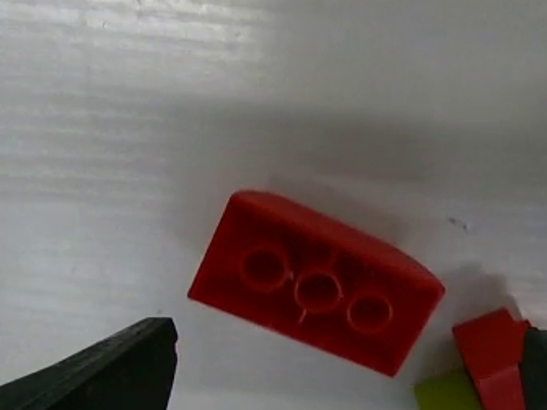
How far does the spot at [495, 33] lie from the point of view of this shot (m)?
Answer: 0.172 m
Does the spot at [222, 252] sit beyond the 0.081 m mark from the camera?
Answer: yes
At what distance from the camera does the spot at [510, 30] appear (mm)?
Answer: 172 mm
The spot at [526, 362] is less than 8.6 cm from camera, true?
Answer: no
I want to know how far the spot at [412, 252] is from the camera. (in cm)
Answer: 19.2 cm
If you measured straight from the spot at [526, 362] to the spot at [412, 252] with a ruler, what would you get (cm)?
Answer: 6.3 cm
